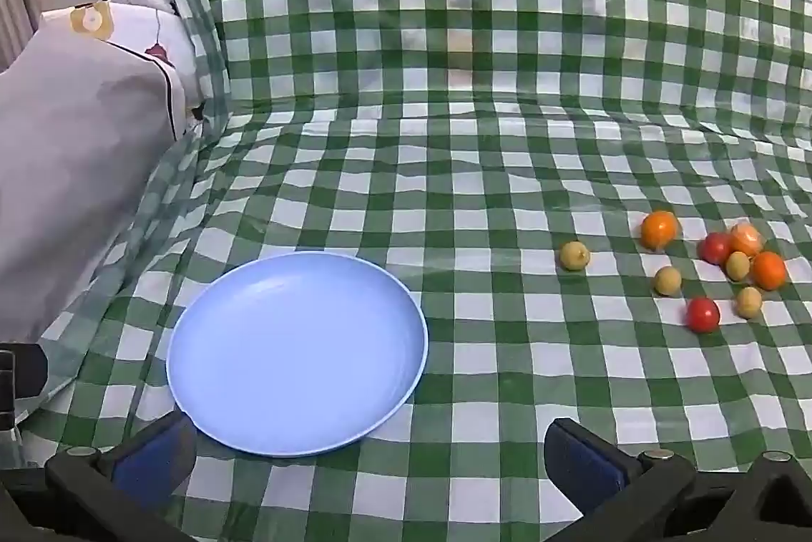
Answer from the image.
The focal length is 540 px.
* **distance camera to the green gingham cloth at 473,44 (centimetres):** 64.4
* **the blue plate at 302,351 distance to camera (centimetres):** 41.2
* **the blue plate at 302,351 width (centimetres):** 19.5
